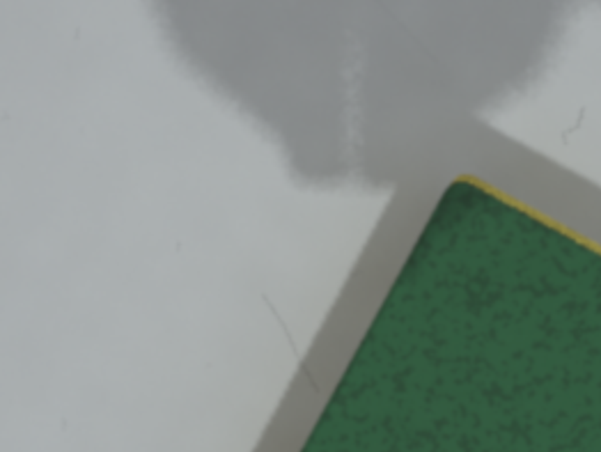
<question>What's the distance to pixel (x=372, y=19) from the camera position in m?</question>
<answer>Approx. 0.232 m.</answer>
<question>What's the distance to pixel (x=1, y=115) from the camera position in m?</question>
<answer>Approx. 0.247 m.</answer>
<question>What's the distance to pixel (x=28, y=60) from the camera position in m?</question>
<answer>Approx. 0.245 m.</answer>
